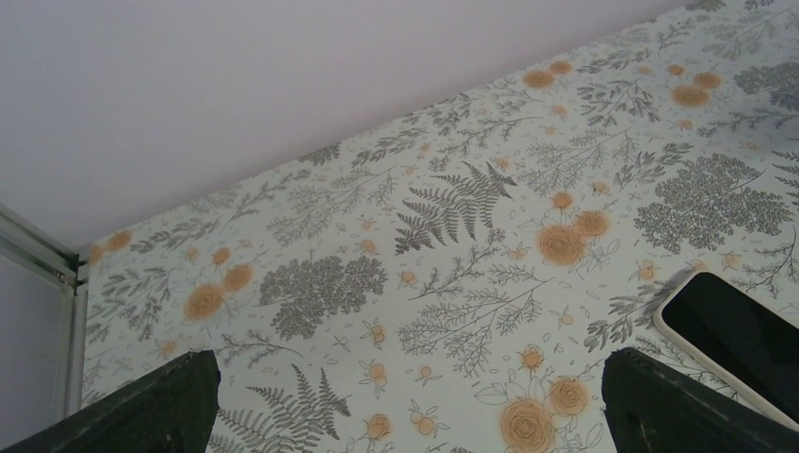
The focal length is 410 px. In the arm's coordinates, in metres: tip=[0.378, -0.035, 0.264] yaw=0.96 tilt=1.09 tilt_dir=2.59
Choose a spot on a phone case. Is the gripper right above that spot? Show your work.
Phone case: pixel (744, 391)
Going straight down, the gripper lands: below the picture
Error right in the picture ~ 0.220 m
Error up in the picture ~ 0.054 m
Picture right, in the arm's axes = (cos(yaw), sin(yaw)) = (cos(0.96), sin(0.96)) = (0.574, 0.819)
Picture up, in the arm's axes = (-sin(yaw), cos(yaw)) = (-0.819, 0.574)
Move = error right * picture right + error up * picture up = 0.220 * (0.574, 0.819) + 0.054 * (-0.819, 0.574) = (0.082, 0.211) m
Target = tip + move = (0.378, -0.035) + (0.082, 0.211) = (0.460, 0.176) m
Distance to move = sqrt(0.082**2 + 0.211**2) = 0.226 m
Lined up (within 0.02 m)? 0.226 >= 0.02, so no
